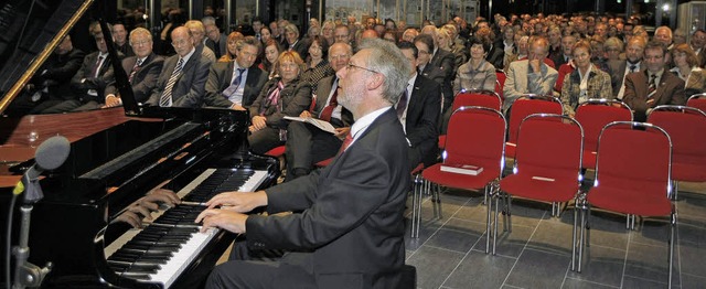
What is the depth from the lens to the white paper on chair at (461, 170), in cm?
491.4
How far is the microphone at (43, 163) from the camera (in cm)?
168.5
